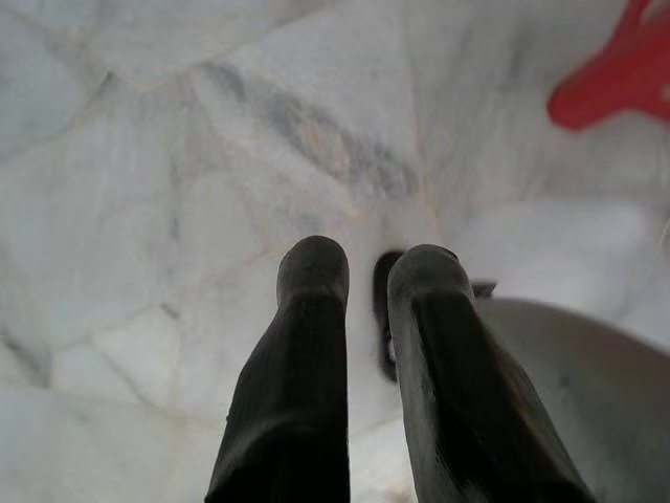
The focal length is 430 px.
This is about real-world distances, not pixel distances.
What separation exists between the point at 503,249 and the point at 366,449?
36.4cm

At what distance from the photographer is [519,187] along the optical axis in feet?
2.077

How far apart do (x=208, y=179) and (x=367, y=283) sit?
292 mm

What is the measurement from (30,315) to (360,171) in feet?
1.862

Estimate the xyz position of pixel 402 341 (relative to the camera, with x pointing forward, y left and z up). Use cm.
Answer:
(8.0, -1.2, -1.7)

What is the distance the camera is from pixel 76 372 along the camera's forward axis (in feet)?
2.168

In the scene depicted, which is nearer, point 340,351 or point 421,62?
point 340,351

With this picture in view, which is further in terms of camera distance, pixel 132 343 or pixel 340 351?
pixel 132 343

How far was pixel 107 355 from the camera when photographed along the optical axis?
25.94 inches

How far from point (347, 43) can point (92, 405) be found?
27.10 inches

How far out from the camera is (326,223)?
0.643m

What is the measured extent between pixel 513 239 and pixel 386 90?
11.61 inches

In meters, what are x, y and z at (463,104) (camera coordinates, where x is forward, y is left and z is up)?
(0.638, -0.188, 0.221)

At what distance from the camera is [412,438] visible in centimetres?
7.3

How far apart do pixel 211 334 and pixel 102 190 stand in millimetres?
286

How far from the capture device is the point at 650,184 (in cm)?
62.9

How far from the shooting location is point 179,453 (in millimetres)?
655

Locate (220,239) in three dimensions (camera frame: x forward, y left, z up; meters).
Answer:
(0.651, 0.183, 0.017)

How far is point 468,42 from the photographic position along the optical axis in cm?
63.9

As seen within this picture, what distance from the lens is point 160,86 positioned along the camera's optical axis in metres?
0.658
